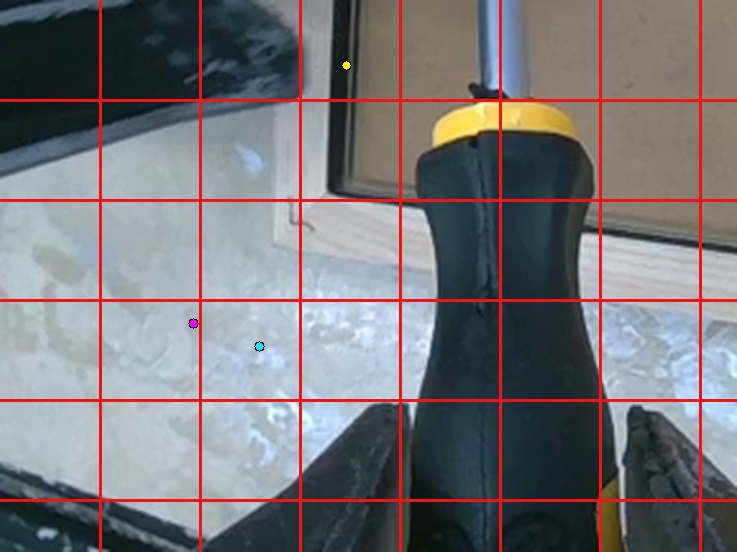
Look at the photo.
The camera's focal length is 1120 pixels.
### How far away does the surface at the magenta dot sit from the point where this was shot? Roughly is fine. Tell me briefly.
313 millimetres.

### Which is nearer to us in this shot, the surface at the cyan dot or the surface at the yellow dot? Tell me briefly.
The surface at the yellow dot, it seems.

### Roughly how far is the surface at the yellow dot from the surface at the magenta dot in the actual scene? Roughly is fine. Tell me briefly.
Roughly 93 millimetres in a straight line.

